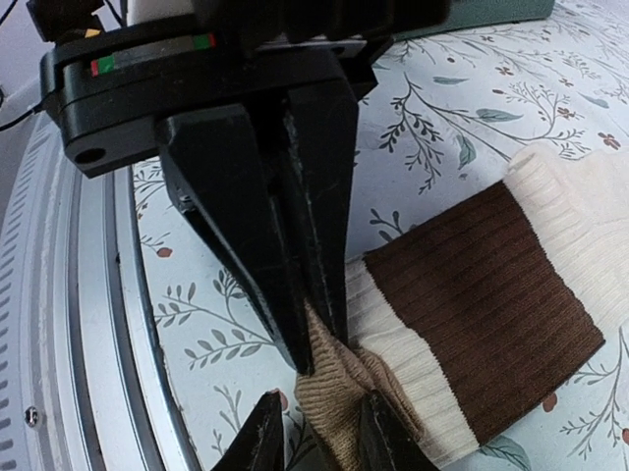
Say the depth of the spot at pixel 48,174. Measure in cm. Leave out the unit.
20.6
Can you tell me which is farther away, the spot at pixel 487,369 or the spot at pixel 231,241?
spot at pixel 487,369
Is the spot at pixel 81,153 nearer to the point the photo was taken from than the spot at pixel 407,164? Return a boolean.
True
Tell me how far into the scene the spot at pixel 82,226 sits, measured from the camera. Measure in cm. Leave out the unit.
16.7
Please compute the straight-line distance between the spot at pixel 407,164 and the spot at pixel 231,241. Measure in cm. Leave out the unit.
11.2
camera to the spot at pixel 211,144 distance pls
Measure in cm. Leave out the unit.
6.6
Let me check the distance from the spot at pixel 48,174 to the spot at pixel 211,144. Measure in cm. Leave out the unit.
24.0
